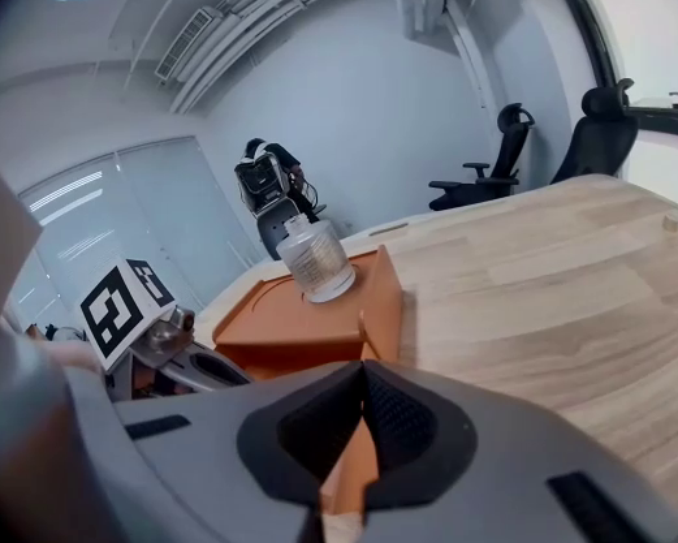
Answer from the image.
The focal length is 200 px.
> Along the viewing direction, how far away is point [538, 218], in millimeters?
approximately 253 mm
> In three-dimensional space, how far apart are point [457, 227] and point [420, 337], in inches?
approximately 11.3 in
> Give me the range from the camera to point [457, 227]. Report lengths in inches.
approximately 14.5 in
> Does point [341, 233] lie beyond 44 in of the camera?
yep
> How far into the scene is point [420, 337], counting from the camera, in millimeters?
approximately 203 mm
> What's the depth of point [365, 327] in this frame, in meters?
approximately 0.150 m
